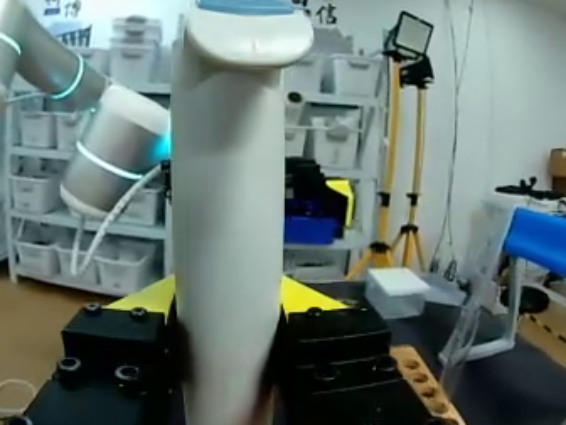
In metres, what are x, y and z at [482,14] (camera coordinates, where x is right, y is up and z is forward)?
(1.863, 1.614, 2.440)

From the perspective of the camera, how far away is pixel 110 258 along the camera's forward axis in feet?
6.40

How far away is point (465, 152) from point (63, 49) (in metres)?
2.86

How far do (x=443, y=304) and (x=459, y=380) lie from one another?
29.3 centimetres

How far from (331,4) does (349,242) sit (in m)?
1.70

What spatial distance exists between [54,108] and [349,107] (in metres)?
2.13

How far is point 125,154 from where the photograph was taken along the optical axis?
0.40 metres

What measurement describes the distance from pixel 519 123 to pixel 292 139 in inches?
90.67

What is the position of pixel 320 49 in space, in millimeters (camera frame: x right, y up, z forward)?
(298, 1144, 2350)

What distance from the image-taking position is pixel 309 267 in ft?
7.70

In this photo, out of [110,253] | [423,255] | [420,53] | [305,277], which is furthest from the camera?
[423,255]

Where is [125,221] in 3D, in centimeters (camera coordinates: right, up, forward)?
(-94.7, -7.9, 201.6)

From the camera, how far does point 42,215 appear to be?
1.87m

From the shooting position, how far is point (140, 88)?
1808 mm

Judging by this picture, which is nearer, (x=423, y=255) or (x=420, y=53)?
(x=420, y=53)

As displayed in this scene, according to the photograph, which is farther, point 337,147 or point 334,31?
point 334,31

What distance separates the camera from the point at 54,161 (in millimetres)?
2207

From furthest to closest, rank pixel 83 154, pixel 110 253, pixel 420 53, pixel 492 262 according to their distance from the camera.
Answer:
pixel 110 253 > pixel 420 53 > pixel 492 262 > pixel 83 154

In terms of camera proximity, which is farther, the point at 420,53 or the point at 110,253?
the point at 110,253

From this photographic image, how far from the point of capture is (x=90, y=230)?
1970 mm

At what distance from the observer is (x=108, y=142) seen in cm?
38.9

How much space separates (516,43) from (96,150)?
3538mm

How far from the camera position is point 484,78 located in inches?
99.95
